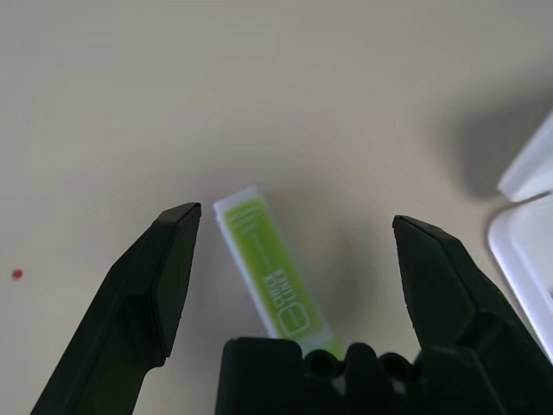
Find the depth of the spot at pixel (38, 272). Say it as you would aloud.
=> Fifteen centimetres
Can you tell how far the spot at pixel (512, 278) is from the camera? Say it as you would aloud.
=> Sixteen centimetres
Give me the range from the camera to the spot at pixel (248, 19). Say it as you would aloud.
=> Twenty centimetres
